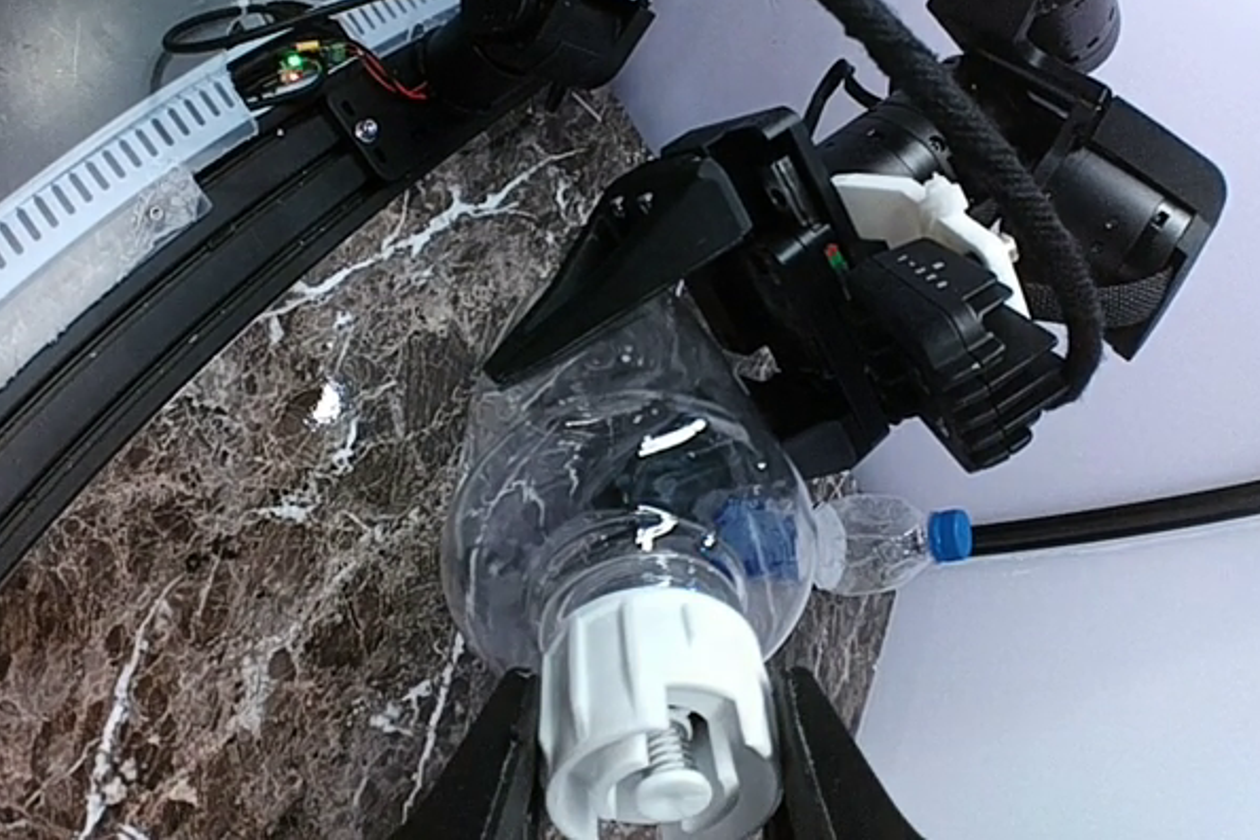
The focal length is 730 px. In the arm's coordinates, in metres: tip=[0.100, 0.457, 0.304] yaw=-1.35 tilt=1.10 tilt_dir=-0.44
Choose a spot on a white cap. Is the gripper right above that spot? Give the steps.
White cap: pixel (659, 714)
Where the gripper would land: (170, 581)
Offset right in the picture ≈ -0.016 m, ignoring height (the point only appears right of the landing spot because of the viewpoint)
Offset up in the picture ≈ 0.003 m
Picture right, in the arm's axes = (cos(yaw), sin(yaw)) = (cos(-1.35), sin(-1.35)) = (0.219, -0.976)
Picture up, in the arm's axes = (-sin(yaw), cos(yaw)) = (0.976, 0.219)
Move = offset right * picture right + offset up * picture up = -0.016 * (0.219, -0.976) + 0.003 * (0.976, 0.219) = (-0.001, 0.016) m
Target = tip + move = (0.100, 0.457) + (-0.001, 0.016) = (0.099, 0.473) m
Length of the move = sqrt((-0.001)^2 + 0.016^2) = 0.016 m
Lined up (within 0.02 m)? 0.016 < 0.02, so yes
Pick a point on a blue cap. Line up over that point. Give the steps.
Blue cap: pixel (951, 527)
Where the gripper would land: (170, 581)
Offset right in the picture ≈ 0.317 m
Offset up in the picture ≈ 0.038 m
Picture right, in the arm's axes = (cos(yaw), sin(yaw)) = (cos(-1.35), sin(-1.35)) = (0.219, -0.976)
Picture up, in the arm's axes = (-sin(yaw), cos(yaw)) = (0.976, 0.219)
Move = offset right * picture right + offset up * picture up = 0.317 * (0.219, -0.976) + 0.038 * (0.976, 0.219) = (0.107, -0.301) m
Target = tip + move = (0.100, 0.457) + (0.107, -0.301) = (0.207, 0.156) m
Length of the move = sqrt(0.107^2 + (-0.301)^2) = 0.319 m
Already lined up (within 0.02 m)? 0.319 >= 0.02, so no
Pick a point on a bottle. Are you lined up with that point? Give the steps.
Bottle: pixel (875, 542)
Where the gripper would land: (170, 581)
Offset right in the picture ≈ 0.317 m
Offset up in the picture ≈ 0.034 m
Picture right, in the arm's axes = (cos(yaw), sin(yaw)) = (cos(-1.35), sin(-1.35)) = (0.219, -0.976)
Picture up, in the arm's axes = (-sin(yaw), cos(yaw)) = (0.976, 0.219)
Move = offset right * picture right + offset up * picture up = 0.317 * (0.219, -0.976) + 0.034 * (0.976, 0.219) = (0.103, -0.302) m
Target = tip + move = (0.100, 0.457) + (0.103, -0.302) = (0.203, 0.155) m
Length of the move = sqrt(0.103^2 + (-0.302)^2) = 0.319 m
Lined up (within 0.02 m)? 0.319 >= 0.02, so no
